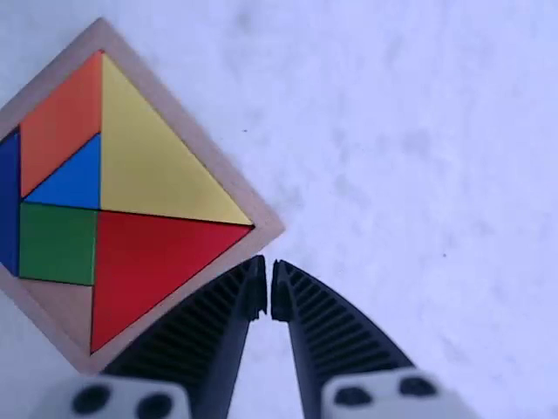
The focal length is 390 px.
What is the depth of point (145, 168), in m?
0.17
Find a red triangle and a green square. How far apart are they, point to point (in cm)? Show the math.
Red triangle: at (143, 261), depth ≈ 17.7 cm
Green square: at (57, 243), depth ≈ 17.5 cm
Offset across the image ≈ 3.8 cm
Depth offset = 17.7 - 17.5 = 0.2 cm
Total distance = sqrt(offset across the image^2 + depth offset^2) = sqrt(3.8^2 + 0.2^2) = 3.8 cm
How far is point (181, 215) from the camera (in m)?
0.17
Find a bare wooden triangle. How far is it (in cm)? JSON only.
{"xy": [53, 306], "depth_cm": 18.0}
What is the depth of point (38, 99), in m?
0.17
